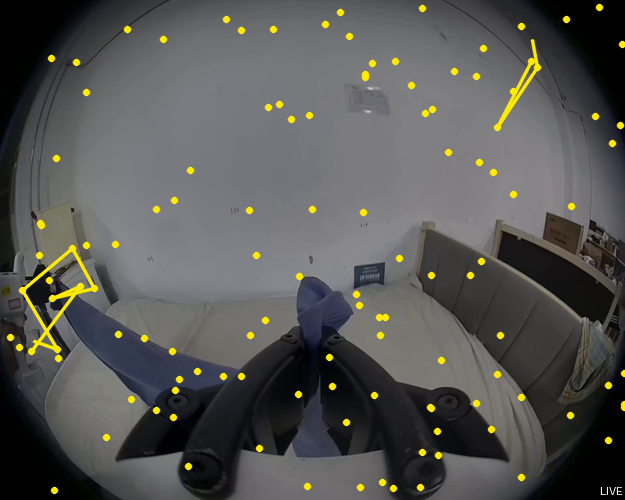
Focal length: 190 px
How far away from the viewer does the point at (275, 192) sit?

80 cm

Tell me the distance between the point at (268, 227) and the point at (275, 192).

17 cm

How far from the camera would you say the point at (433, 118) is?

71 cm

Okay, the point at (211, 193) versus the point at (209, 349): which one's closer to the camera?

the point at (209, 349)

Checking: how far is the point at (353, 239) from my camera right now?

90 cm

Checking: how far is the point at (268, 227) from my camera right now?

85 cm

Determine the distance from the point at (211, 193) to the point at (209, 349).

68 cm

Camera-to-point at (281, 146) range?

73 cm

